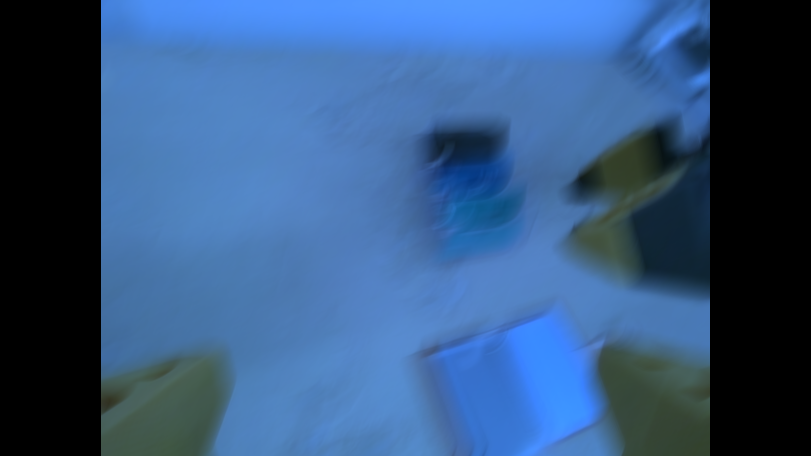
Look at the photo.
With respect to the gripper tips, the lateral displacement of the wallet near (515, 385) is 0.095 meters right.
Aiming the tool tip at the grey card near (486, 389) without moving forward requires 0.069 meters right and 0.185 meters down.
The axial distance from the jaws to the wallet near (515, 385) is 0.154 meters.
